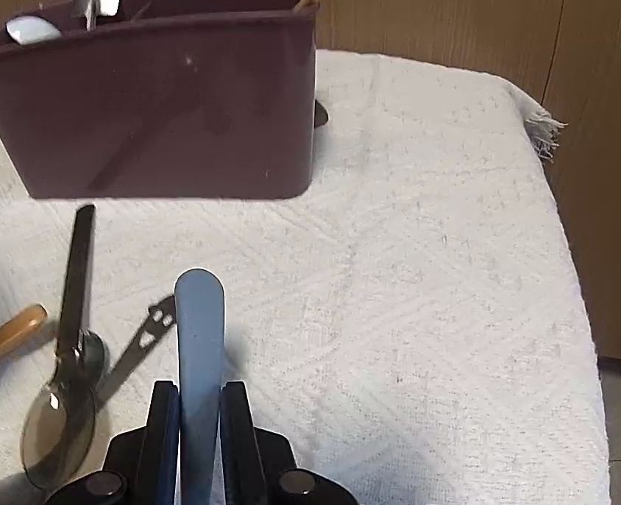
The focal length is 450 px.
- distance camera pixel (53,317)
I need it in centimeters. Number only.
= 18.7
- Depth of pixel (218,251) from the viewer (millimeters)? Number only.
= 220
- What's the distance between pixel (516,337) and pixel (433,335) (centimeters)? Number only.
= 4.2
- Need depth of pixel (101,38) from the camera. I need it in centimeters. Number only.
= 17.2
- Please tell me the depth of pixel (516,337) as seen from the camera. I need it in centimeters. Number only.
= 19.2
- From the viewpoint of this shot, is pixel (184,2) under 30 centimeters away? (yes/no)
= yes
